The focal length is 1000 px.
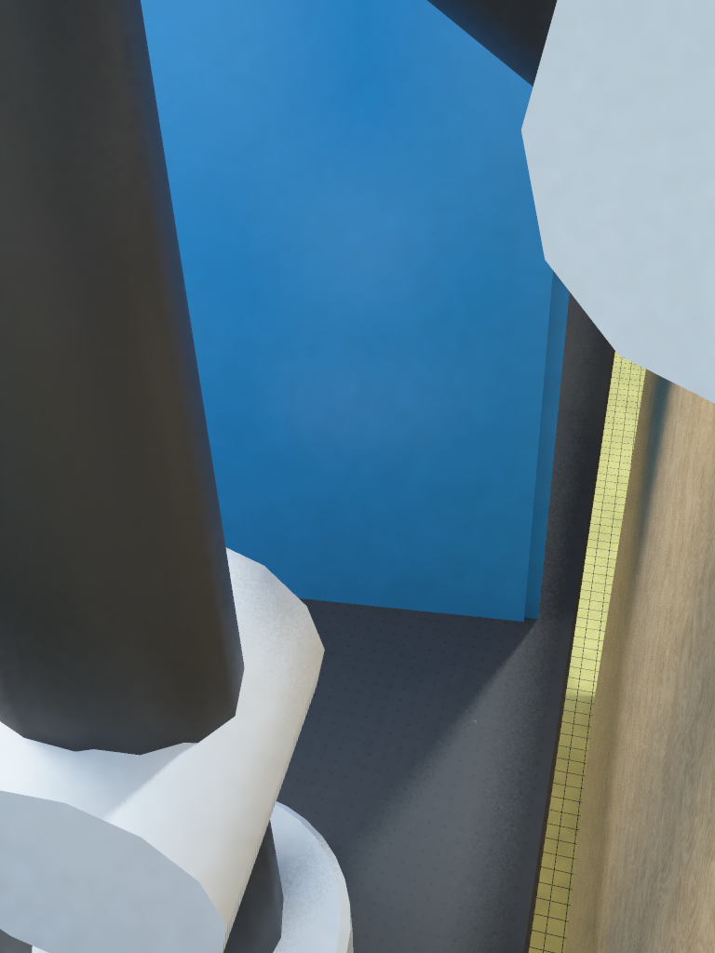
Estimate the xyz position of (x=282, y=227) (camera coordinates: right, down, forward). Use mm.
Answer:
(-36, -119, 481)

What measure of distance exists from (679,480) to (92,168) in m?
0.254

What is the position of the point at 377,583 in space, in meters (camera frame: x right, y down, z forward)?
(0.012, 0.066, 0.618)

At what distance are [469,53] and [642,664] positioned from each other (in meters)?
0.272

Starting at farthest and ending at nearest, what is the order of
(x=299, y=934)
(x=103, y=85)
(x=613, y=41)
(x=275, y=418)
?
(x=275, y=418), (x=299, y=934), (x=103, y=85), (x=613, y=41)

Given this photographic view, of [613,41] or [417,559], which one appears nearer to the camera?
[613,41]

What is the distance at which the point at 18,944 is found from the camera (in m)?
0.469

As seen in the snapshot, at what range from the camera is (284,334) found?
518mm

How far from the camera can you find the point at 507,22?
0.176 metres

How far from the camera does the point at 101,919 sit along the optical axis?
0.326 metres

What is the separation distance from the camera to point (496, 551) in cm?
58.3

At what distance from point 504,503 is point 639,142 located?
0.405 metres

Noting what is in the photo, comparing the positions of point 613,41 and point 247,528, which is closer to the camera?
point 613,41

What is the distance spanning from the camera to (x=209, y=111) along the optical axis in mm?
452

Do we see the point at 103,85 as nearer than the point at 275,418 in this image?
Yes

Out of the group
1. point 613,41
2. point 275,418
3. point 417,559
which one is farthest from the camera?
point 417,559

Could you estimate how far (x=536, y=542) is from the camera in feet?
1.896

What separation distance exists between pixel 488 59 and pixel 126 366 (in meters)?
0.260

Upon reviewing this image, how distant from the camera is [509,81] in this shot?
16.54 inches

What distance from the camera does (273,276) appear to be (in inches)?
19.63

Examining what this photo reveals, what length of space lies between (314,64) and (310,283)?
4.13 inches

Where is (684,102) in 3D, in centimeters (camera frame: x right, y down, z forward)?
(5.1, -5.9, 15.8)

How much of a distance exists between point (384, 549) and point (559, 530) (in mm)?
145
